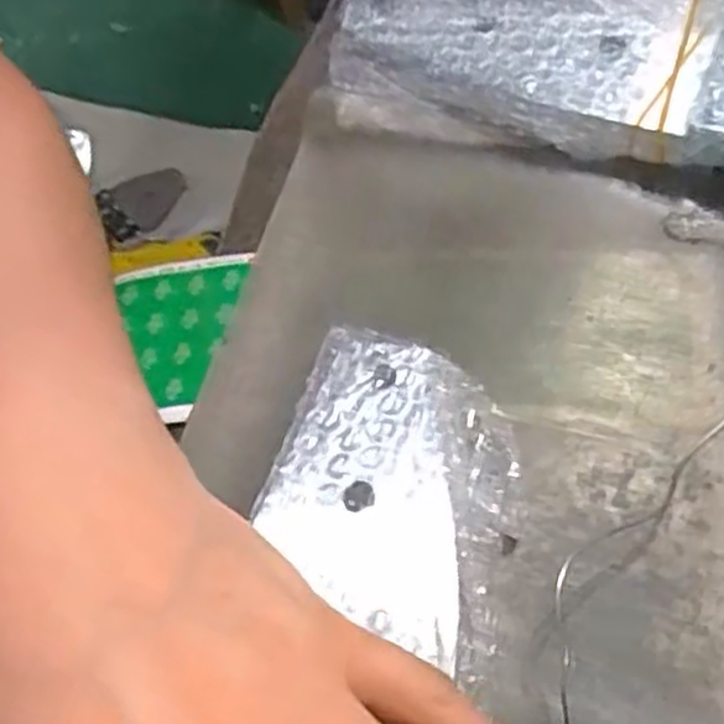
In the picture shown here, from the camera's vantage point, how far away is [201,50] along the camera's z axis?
1.517 meters

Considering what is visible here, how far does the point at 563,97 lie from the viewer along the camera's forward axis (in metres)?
0.284

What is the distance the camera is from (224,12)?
5.002 ft

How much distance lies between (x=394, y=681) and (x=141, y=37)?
155.4 cm

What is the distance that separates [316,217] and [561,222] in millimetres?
81

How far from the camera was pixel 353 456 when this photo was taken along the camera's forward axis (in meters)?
0.241

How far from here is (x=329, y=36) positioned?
12.90 inches

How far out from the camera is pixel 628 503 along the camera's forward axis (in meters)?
0.236

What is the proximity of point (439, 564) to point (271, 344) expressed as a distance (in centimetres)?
9.6

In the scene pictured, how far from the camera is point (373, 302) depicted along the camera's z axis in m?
0.282

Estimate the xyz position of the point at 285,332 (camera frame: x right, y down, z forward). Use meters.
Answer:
(-0.022, -0.008, 0.283)

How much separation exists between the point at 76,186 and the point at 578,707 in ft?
0.719

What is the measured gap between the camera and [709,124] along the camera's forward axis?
0.265 meters

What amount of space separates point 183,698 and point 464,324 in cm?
14.6

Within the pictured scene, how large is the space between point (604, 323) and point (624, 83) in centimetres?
8.0

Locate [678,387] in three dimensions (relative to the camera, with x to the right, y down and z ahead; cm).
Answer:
(9.7, 0.8, 25.0)

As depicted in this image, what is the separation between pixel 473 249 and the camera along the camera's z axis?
0.926ft

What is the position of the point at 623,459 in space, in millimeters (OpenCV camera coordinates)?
(77, 29, 242)
